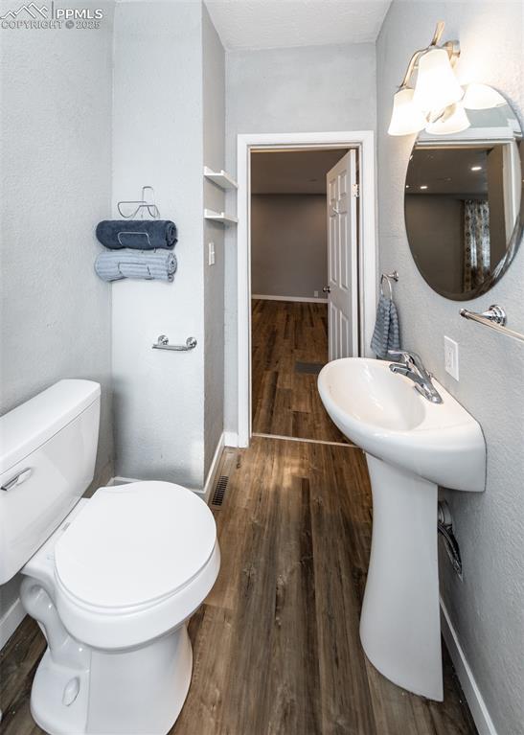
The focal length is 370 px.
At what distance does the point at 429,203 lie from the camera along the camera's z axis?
4.48ft

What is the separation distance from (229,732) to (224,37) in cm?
297

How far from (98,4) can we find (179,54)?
37 cm

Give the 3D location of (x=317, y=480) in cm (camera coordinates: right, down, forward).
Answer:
(33, 67, 219)

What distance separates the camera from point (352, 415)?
1.05 m

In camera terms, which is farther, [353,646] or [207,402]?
[207,402]

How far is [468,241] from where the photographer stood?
42.7 inches

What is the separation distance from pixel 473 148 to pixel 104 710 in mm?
1841

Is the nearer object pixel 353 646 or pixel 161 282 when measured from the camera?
pixel 353 646

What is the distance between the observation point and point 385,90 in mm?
1902

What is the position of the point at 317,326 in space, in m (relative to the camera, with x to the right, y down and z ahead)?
(0.91, -0.67, 6.07)

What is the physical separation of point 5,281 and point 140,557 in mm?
932

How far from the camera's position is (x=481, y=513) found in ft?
3.37

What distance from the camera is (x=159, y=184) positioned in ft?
5.67

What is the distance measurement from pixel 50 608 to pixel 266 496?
116 centimetres

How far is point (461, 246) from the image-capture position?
1132 millimetres

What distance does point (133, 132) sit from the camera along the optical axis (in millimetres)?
1716

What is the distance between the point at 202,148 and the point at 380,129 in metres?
1.04

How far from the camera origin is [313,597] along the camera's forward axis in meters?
1.42

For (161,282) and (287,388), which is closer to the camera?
(161,282)

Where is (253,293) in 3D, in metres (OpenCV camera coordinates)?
(-0.19, -1.62, 8.13)

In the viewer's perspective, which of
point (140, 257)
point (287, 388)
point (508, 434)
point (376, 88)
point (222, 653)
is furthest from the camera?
point (287, 388)

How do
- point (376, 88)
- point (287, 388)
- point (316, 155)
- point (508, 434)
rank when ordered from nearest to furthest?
point (508, 434) < point (376, 88) < point (287, 388) < point (316, 155)
